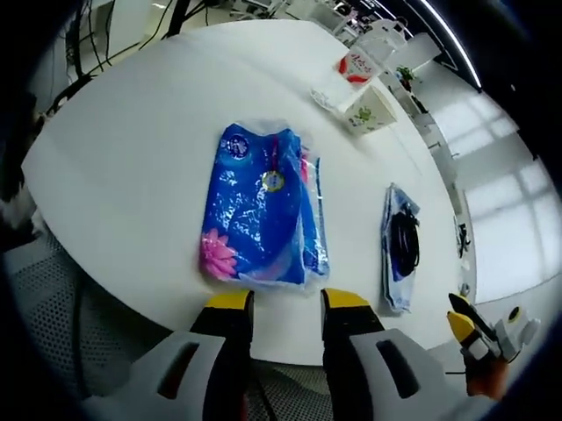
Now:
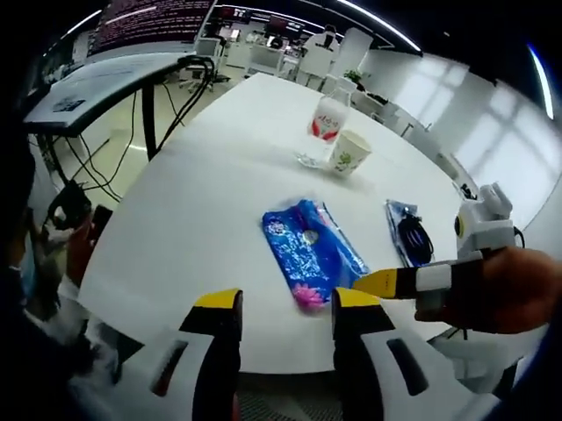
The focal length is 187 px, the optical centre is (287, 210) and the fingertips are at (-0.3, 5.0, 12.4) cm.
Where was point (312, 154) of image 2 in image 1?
[327, 93]
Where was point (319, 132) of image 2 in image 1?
[345, 71]
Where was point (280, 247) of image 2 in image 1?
[224, 172]
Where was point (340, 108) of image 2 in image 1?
[378, 57]
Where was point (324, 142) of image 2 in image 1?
[348, 85]
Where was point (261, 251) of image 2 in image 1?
[200, 167]
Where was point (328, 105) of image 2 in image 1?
[366, 49]
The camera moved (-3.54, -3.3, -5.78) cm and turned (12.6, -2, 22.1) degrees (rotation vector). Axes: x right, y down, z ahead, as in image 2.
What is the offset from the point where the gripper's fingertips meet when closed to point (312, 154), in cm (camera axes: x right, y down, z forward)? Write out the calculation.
In image 1: (327, 93)
Lens distortion: too large to triangulate
Depth ≈ 32.6 cm
Right of the camera ≈ 4.5 cm
Down from the camera ≈ -10.1 cm
From the fingertips = (right, down, depth) − fingertips = (4.5, -10.1, 32.6) − (-0.3, 5.0, 12.4) = (4.8, -15.1, 20.2) cm
Between the fingers? no
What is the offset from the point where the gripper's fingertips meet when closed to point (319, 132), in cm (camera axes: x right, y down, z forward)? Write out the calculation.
In image 1: (345, 71)
Lens distortion: too large to triangulate
Depth ≈ 29.0 cm
Right of the camera ≈ 5.3 cm
Down from the camera ≈ -12.9 cm
From the fingertips = (right, down, depth) − fingertips = (5.3, -12.9, 29.0) − (-0.3, 5.0, 12.4) = (5.6, -17.9, 16.6) cm
Between the fingers? no
